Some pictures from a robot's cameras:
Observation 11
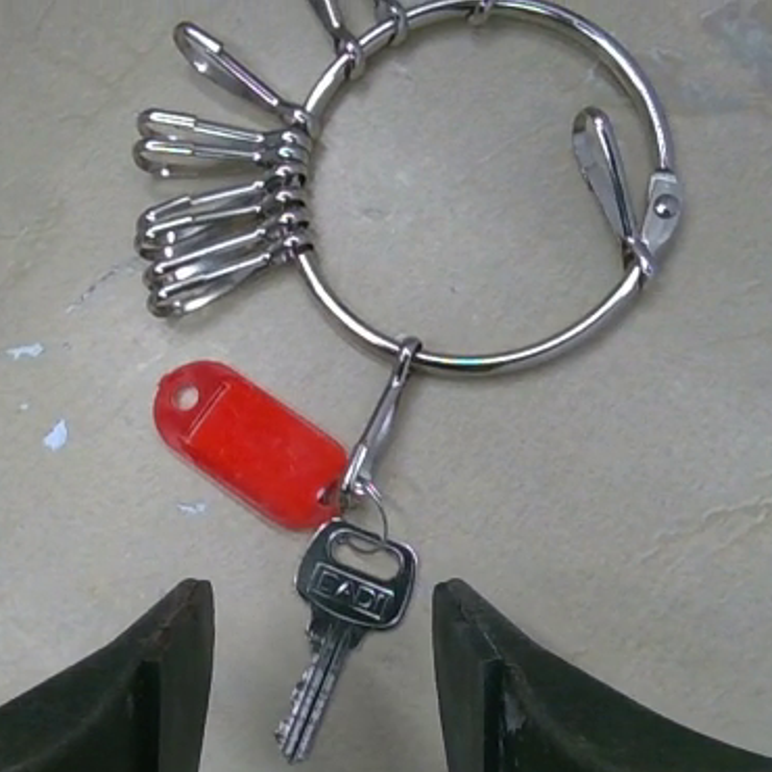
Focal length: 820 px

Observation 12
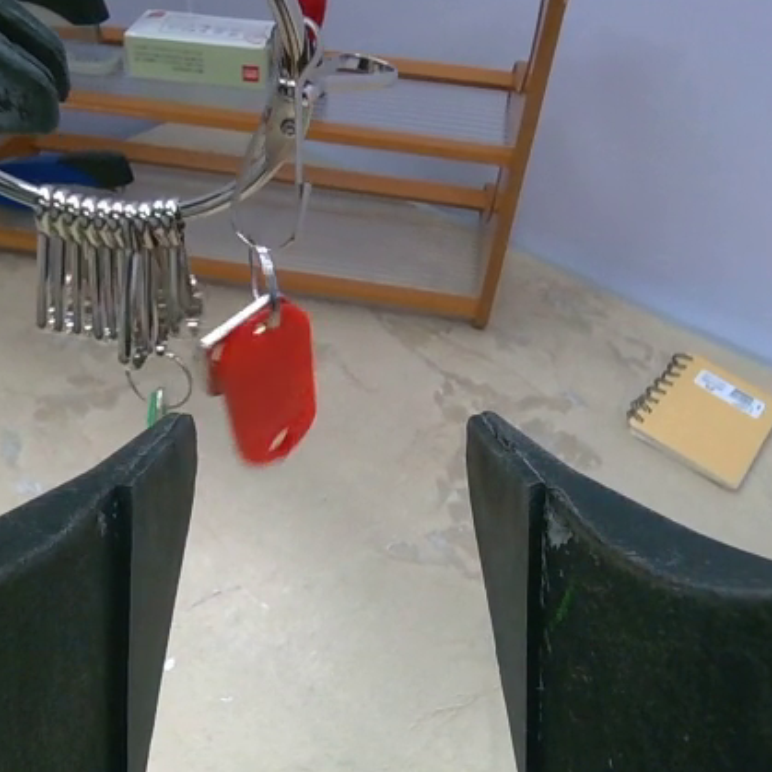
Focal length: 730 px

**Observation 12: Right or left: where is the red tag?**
left

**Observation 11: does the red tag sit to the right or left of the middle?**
left

